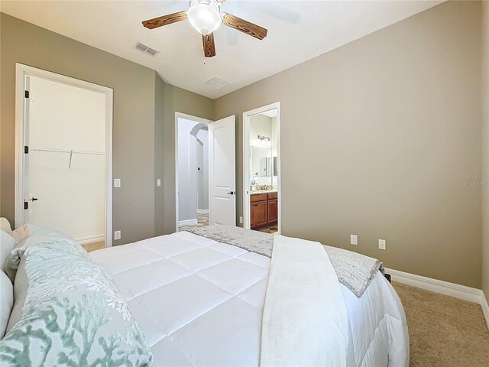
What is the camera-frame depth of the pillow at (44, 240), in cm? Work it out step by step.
Edges: (5, 271), (80, 244)
Actual size across the line of sight ≈ 38.4 cm
Apparent size = sqrt((80 - 5)^2 + (271 - 244)^2) = 80 px
Focal length ≈ 210 px
Depth = focal length * actual size / apparent size = 210 * 38.4 / 80 = 100.8 cm
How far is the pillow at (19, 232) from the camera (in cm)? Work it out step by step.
Edges: (11, 235), (27, 225)
Actual size across the line of sight ≈ 11.9 cm
Apparent size = sqrt((27 - 11)^2 + (235 - 225)^2) = 19 px
Depth = focal length * actual size / apparent size = 210 * 11.9 / 19 = 131.5 cm
